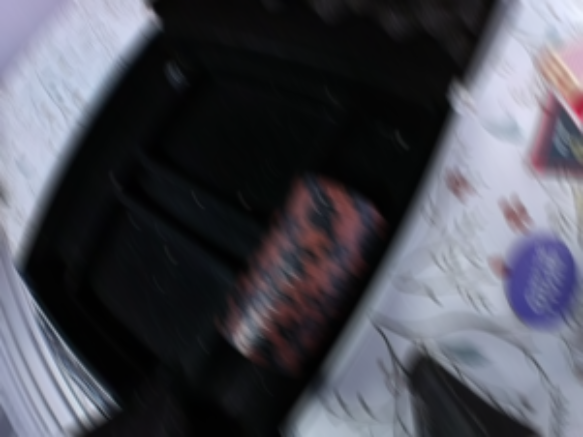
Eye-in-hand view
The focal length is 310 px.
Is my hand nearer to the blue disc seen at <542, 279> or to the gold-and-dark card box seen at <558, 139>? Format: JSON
{"value": "blue disc"}

